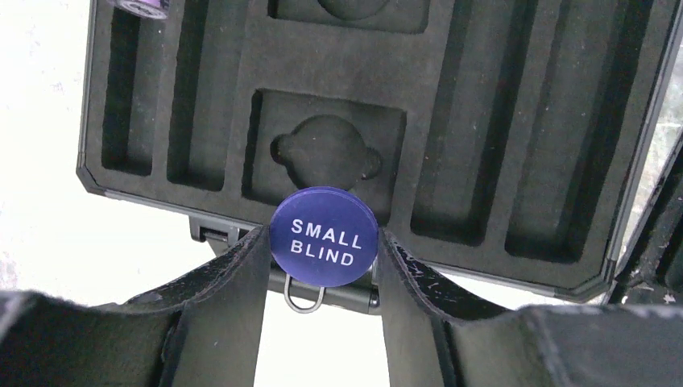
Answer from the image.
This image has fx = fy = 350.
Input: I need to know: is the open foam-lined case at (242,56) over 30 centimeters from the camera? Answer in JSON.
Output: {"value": false}
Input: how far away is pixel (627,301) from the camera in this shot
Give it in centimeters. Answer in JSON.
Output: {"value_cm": 22.7}
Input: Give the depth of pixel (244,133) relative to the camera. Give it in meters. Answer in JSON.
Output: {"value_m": 0.208}
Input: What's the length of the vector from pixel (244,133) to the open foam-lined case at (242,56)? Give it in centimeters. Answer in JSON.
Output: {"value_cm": 4.5}
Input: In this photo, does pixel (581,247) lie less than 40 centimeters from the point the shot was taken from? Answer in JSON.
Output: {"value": true}
